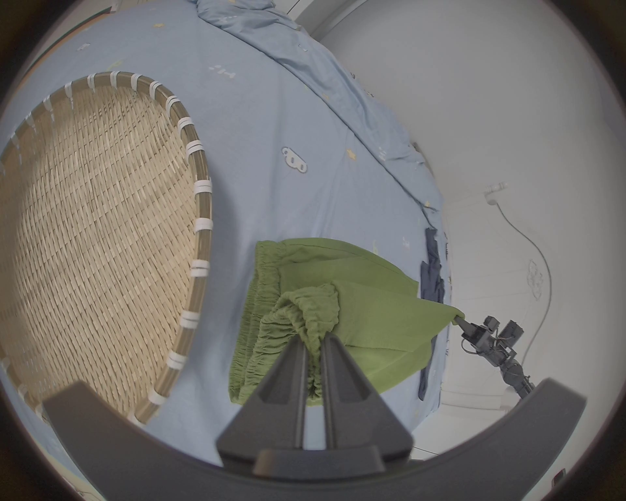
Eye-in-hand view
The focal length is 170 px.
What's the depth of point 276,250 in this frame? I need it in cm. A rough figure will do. 19 centimeters
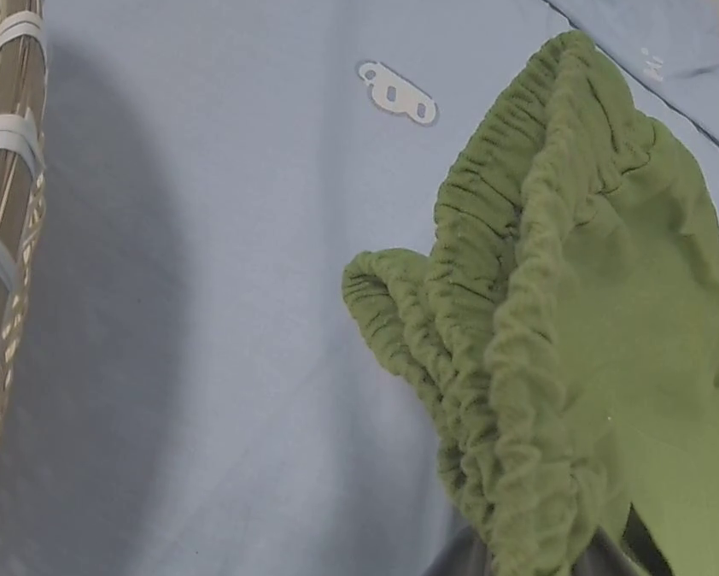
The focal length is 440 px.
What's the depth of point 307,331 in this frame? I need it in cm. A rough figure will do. 17 centimeters
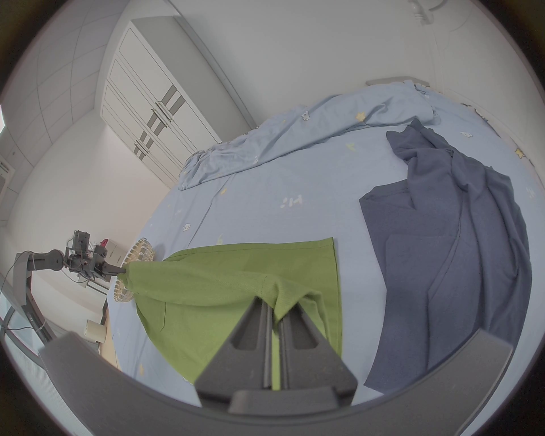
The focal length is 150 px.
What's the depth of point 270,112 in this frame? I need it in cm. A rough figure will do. 129 centimeters
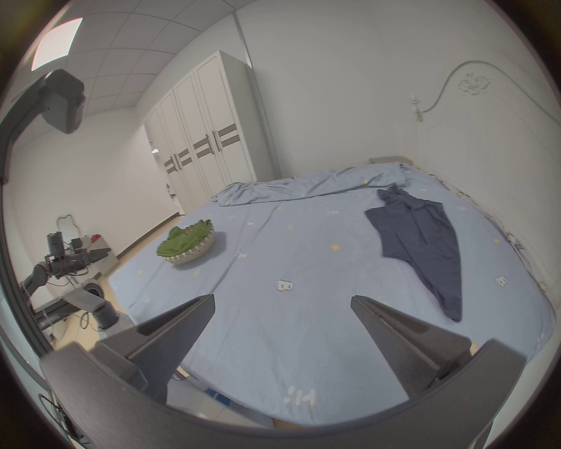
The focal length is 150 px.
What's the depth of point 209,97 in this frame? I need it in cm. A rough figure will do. 121 centimeters
